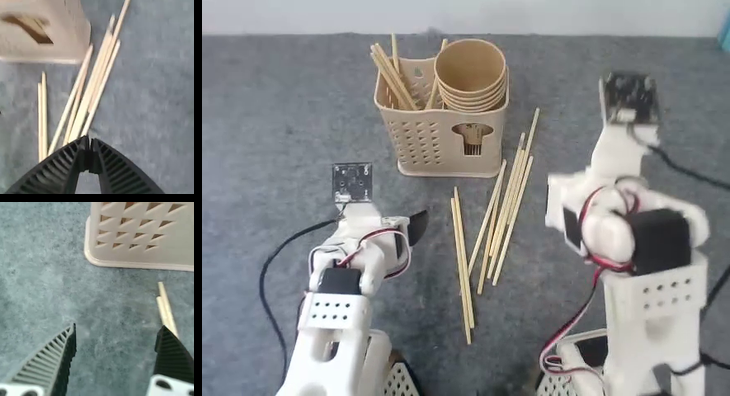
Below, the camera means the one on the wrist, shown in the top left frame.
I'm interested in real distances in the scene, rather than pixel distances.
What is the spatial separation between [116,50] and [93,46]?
1.40 inches

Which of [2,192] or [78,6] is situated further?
[2,192]

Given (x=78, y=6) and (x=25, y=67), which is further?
(x=25, y=67)

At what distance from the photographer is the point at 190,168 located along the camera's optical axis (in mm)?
276

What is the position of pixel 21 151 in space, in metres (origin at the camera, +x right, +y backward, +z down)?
(-0.107, -0.315, 0.076)

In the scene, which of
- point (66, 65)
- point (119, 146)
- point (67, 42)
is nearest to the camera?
point (67, 42)

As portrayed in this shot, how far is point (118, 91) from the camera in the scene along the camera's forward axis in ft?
1.022

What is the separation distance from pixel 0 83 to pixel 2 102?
2.9cm

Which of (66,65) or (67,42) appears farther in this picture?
(66,65)

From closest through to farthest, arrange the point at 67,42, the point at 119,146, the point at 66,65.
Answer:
the point at 67,42
the point at 119,146
the point at 66,65

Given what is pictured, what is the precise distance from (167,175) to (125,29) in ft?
0.694

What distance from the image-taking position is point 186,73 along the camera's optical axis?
300mm

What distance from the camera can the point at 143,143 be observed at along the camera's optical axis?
29.2 centimetres

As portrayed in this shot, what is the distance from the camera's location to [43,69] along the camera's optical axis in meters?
0.336

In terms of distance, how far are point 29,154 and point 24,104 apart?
0.072 meters

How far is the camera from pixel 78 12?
27.7 centimetres

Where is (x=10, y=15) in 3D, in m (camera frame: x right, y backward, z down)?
(-0.081, -0.215, -0.076)

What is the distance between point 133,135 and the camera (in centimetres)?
29.6

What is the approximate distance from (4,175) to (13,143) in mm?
45

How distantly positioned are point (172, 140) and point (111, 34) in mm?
173

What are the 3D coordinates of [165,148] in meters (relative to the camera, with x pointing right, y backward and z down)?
(0.090, -0.286, 0.068)

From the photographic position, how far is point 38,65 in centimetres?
33.9

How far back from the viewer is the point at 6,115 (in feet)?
1.081
